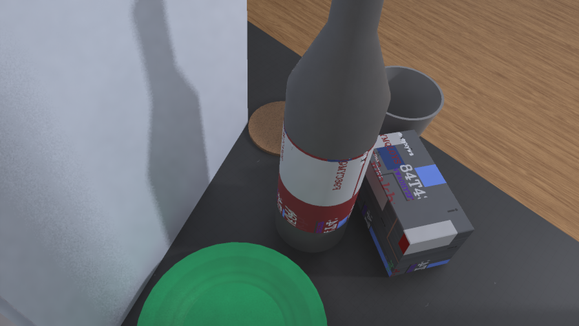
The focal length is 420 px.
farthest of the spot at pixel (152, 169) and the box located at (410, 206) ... the box located at (410, 206)
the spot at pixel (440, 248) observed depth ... 392 millimetres
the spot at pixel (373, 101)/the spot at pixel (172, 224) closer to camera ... the spot at pixel (373, 101)
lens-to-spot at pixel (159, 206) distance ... 369 millimetres
